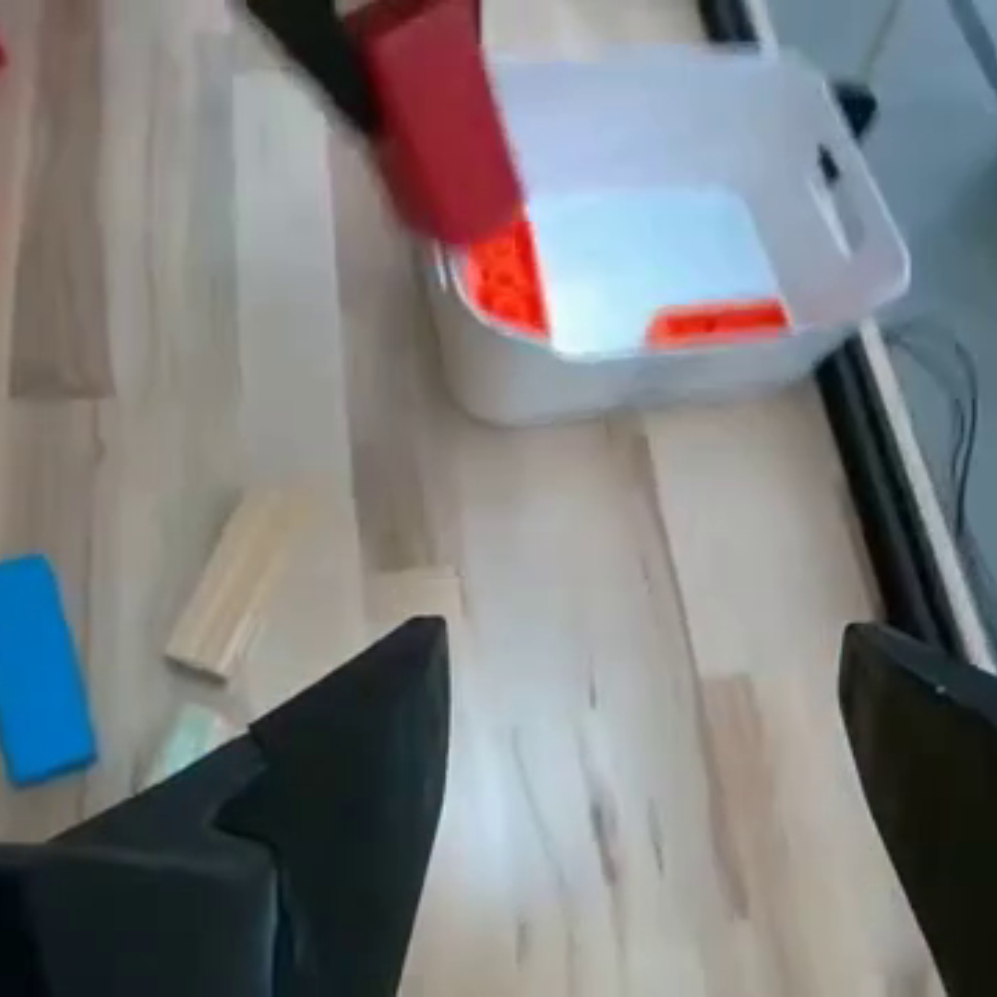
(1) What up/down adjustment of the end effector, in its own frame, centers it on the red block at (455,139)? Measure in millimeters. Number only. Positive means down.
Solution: -63
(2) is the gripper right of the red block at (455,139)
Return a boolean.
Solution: True
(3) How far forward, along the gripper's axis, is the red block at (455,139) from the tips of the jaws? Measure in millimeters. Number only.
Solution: 159
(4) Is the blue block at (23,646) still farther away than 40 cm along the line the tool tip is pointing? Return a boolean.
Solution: False
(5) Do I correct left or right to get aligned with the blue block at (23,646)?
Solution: left
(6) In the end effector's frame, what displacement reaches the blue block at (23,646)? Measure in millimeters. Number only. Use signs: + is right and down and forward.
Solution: [-199, 98, 174]
